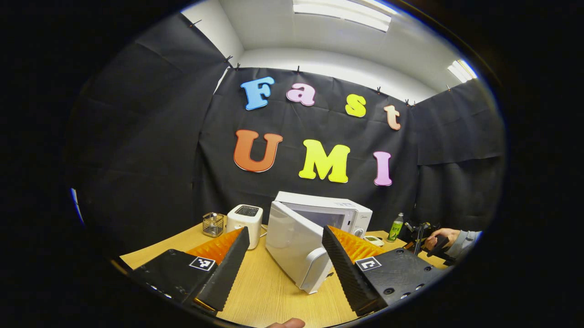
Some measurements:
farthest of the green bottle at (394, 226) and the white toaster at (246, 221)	the green bottle
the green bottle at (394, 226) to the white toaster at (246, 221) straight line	76.8 cm
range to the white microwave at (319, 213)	53.7 cm
